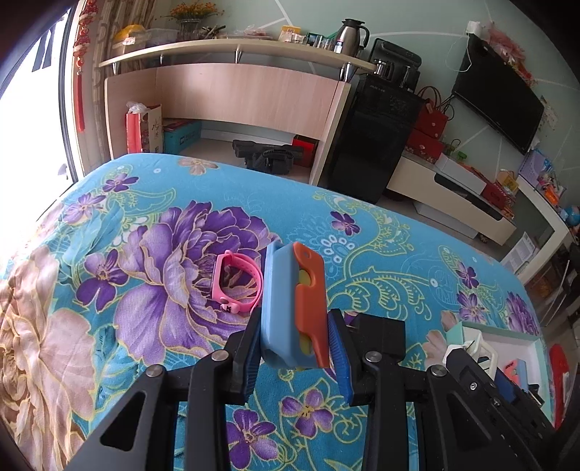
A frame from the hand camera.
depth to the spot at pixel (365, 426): 140 mm
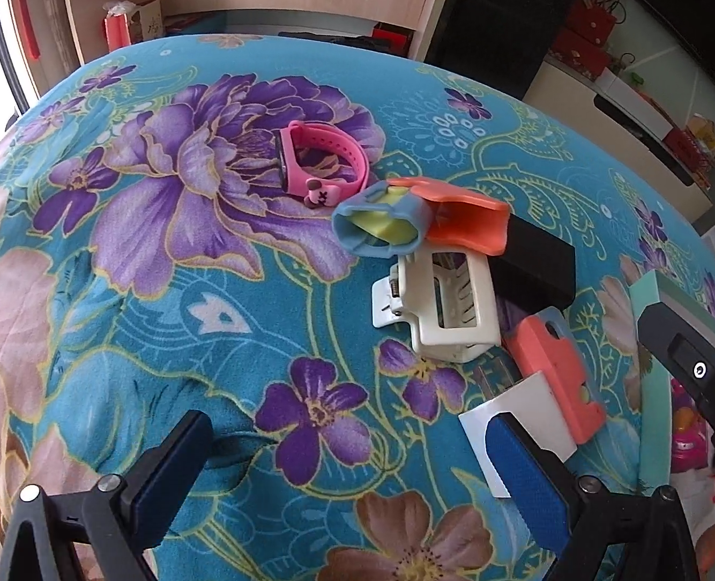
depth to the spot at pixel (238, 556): 85 mm
